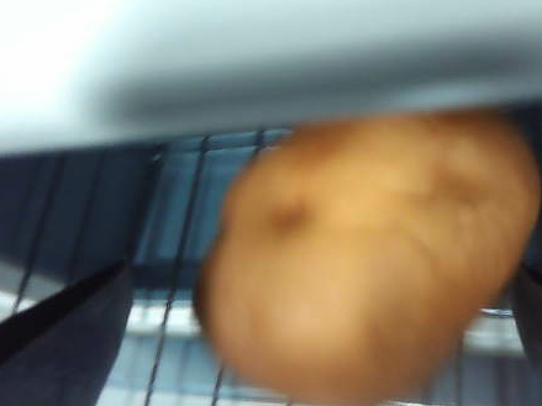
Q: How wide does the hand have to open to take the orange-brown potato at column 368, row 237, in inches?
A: around 2.6 inches
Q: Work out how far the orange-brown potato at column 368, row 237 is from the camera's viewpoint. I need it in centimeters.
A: around 10.5 centimeters
